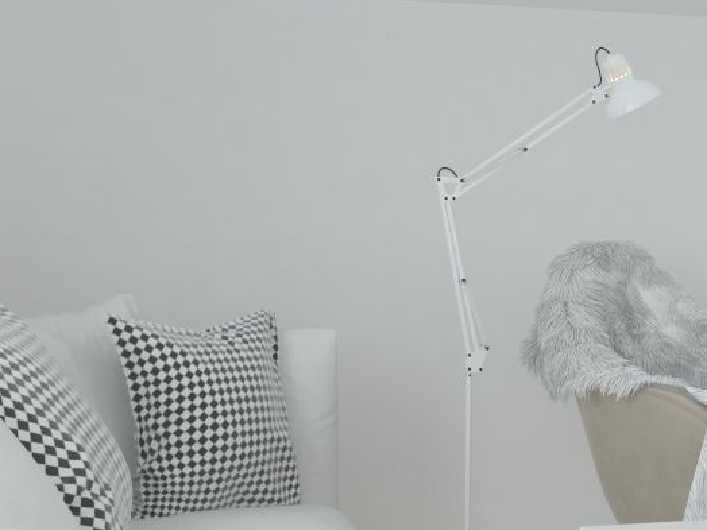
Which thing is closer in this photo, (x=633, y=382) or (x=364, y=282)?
(x=633, y=382)

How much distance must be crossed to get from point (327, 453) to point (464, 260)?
0.95m

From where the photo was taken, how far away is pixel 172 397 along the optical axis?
7.42 feet

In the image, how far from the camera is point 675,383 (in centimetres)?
233

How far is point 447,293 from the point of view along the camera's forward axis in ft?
11.0

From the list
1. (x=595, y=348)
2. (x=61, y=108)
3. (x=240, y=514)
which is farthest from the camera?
(x=61, y=108)

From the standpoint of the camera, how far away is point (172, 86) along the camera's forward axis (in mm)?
3228

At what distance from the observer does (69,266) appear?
320cm

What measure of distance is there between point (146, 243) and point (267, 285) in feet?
1.11

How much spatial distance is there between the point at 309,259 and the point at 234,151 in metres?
0.35

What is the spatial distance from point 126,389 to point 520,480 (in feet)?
4.78

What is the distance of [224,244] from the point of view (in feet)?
10.7

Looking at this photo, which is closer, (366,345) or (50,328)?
(50,328)

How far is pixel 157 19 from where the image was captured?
3.22 metres

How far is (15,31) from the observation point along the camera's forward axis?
316cm

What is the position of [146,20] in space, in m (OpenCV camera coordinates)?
(-0.54, -0.64, 3.21)

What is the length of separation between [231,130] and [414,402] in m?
0.90

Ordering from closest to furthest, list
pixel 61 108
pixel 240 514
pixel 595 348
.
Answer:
pixel 240 514 < pixel 595 348 < pixel 61 108

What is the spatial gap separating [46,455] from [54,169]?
1.65 meters

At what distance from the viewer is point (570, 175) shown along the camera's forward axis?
341 centimetres

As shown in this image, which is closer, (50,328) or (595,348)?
(50,328)

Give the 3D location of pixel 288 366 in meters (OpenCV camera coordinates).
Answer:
(-0.14, 0.22, 2.58)

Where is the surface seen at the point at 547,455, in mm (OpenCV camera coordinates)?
(560, 551, 3423)
